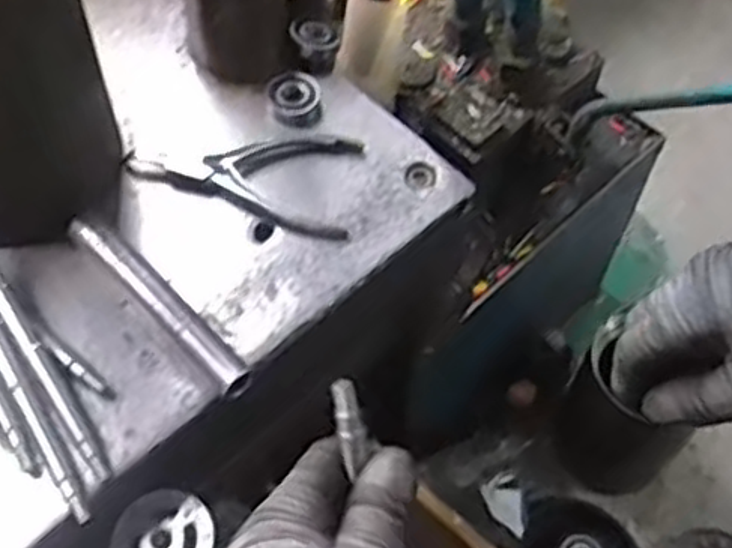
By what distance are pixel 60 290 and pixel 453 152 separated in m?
0.320

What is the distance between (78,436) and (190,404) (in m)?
0.057

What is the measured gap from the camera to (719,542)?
90.7cm

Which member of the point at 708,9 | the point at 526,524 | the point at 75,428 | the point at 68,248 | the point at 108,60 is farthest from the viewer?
the point at 708,9

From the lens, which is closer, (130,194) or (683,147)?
(130,194)

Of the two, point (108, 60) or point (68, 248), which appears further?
point (108, 60)

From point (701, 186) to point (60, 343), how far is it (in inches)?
37.71

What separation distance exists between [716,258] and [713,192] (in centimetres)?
80.7

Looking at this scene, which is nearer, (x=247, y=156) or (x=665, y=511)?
(x=247, y=156)

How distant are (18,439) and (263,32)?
29.2 centimetres

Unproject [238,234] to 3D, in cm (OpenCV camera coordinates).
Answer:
(-7.7, -2.4, 57.7)

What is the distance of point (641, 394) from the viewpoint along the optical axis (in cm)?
49.6

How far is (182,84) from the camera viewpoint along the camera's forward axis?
625mm

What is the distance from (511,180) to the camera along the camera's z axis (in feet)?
2.545

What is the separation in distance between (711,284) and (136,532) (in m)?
0.320

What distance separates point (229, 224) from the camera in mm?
587

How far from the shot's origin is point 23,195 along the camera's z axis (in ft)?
1.704

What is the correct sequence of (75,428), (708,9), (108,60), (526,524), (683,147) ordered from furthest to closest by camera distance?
(708,9) → (683,147) → (526,524) → (108,60) → (75,428)

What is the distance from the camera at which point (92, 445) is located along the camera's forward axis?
0.483 metres

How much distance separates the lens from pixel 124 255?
1.732 feet

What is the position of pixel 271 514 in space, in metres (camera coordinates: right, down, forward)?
(-0.038, 0.096, 0.385)

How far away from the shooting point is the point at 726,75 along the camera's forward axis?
1360mm

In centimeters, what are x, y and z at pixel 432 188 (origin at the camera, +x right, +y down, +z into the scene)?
(4.1, -5.3, 58.3)
